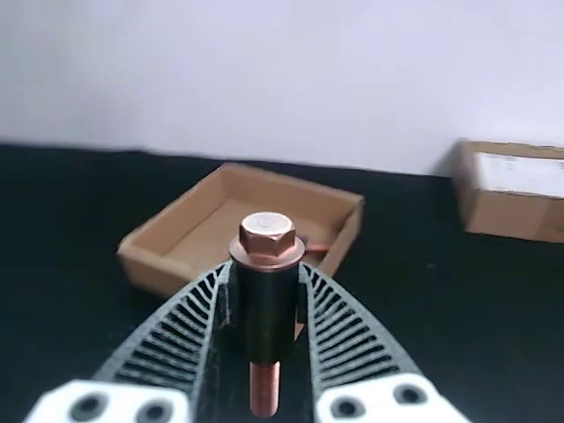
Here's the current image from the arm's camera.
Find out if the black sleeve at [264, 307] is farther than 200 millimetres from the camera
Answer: no
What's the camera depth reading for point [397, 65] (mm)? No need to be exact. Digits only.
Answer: 438
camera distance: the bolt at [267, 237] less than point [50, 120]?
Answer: yes
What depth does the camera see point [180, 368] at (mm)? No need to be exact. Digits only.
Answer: 86
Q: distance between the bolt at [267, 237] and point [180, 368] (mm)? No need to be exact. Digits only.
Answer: 46
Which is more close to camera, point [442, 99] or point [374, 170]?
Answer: point [442, 99]
